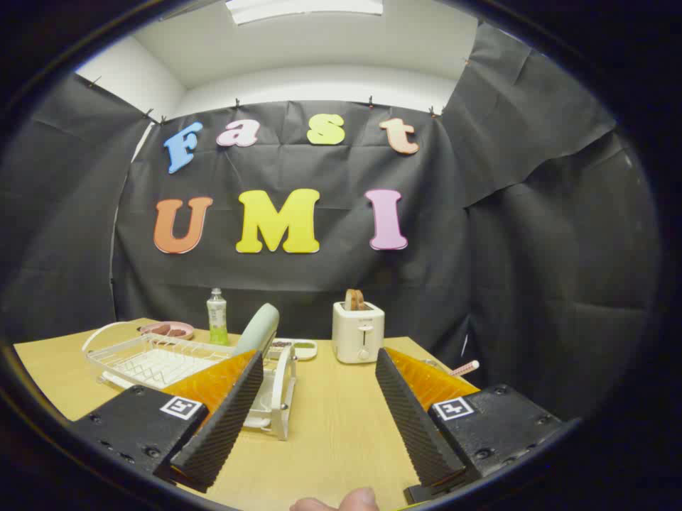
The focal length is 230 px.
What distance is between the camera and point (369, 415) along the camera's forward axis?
28.1 centimetres

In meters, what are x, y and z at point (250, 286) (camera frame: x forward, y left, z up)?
(0.842, 0.354, -0.138)

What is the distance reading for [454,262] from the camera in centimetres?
91.7

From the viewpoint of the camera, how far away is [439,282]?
0.92m

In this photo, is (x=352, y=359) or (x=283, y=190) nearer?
(x=352, y=359)

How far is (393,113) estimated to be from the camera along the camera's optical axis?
98.0 cm

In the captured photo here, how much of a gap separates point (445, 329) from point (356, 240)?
0.61m

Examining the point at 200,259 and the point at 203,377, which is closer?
the point at 203,377

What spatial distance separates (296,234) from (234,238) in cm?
25.3

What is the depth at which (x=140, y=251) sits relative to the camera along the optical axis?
2.443ft

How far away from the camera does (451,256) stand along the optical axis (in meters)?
0.93

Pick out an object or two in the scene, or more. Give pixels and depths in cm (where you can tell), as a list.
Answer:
- pale green plate (258, 330)
- white toaster (357, 332): 54.7 cm
- clear bottle (217, 317)
- light wooden table (331, 433)
- white wire dish rack (161, 358)
- small white tray (301, 346): 64.0 cm

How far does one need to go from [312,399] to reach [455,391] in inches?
14.29

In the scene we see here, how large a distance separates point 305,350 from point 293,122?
1.11m

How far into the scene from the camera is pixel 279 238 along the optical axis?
0.88m

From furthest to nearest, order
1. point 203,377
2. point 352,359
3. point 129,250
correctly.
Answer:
point 129,250
point 352,359
point 203,377

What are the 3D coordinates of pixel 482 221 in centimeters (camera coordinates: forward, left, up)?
(86.1, -63.0, 17.3)

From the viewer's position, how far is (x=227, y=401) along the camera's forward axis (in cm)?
7.0
